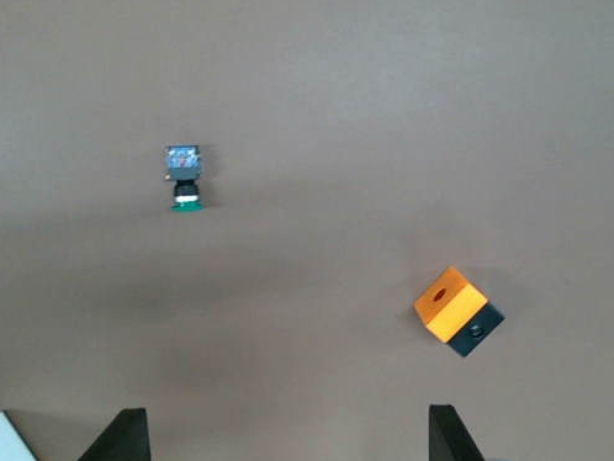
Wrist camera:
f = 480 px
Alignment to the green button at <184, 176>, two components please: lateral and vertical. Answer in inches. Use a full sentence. To face the green button at <184, 176> head-on, the hand should translate 5.7 inches to the left and 3.5 inches up.
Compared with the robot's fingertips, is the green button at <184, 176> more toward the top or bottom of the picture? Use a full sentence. The green button at <184, 176> is nearer the top of the picture than the robot's fingertips.
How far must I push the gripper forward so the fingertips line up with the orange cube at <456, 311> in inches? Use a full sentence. Along the tool axis, the orange cube at <456, 311> sits beyond the tool tip by 15.2 inches.
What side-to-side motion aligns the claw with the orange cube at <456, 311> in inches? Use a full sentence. To line the gripper up with the orange cube at <456, 311>, it needs to move 6.8 inches to the right.
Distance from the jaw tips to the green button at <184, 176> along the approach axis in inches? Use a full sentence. The approach depth from the fingertips to the green button at <184, 176> is about 16.2 inches.
